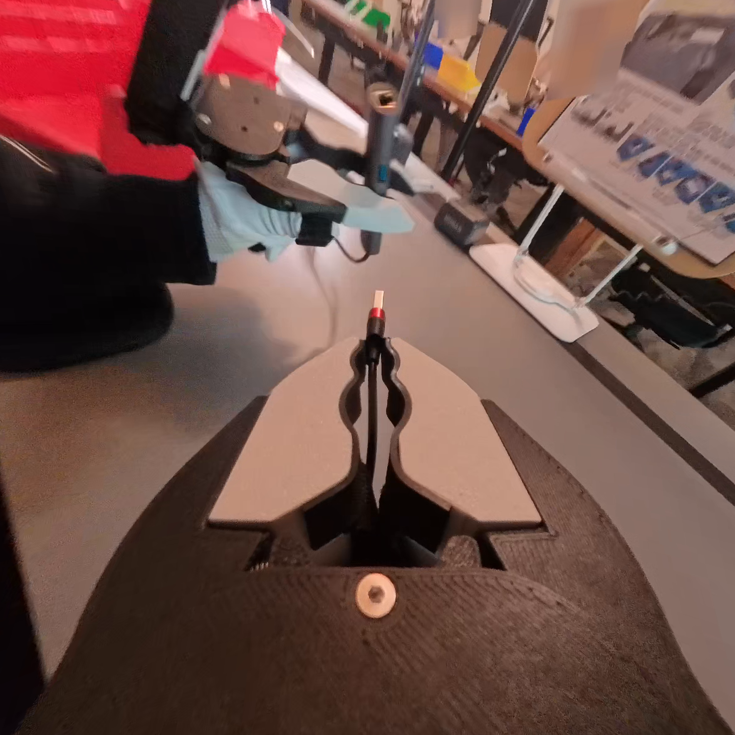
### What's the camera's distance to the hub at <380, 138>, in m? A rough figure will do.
0.20 m.

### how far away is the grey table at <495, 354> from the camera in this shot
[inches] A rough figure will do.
16 in.

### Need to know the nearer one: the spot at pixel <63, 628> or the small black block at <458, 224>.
The spot at pixel <63, 628>.

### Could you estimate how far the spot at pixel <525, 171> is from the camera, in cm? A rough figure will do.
166 cm.

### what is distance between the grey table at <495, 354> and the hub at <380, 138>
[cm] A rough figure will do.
29 cm.

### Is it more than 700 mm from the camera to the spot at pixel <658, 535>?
No.

